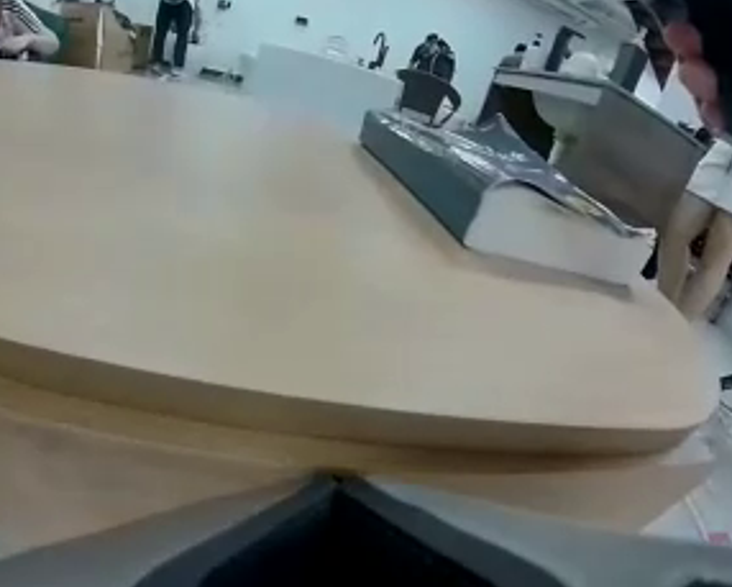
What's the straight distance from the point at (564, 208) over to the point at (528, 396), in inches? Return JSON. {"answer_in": 6.1}
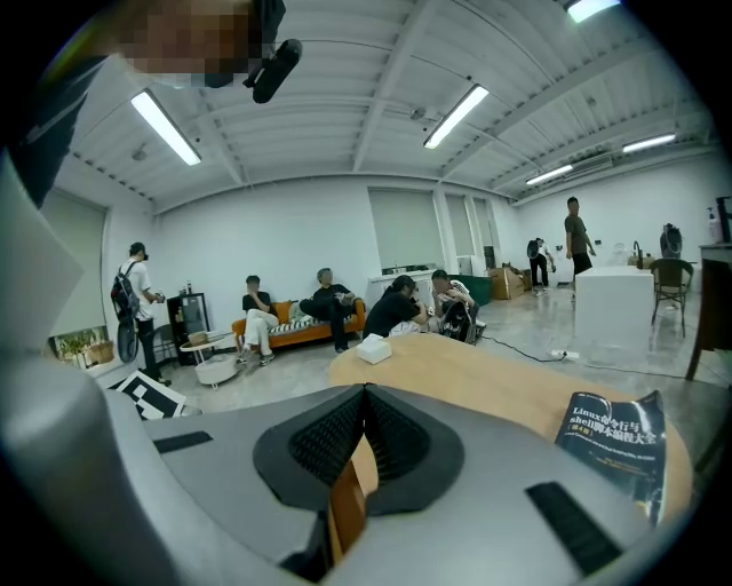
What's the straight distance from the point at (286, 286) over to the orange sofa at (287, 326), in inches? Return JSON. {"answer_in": 31.8}
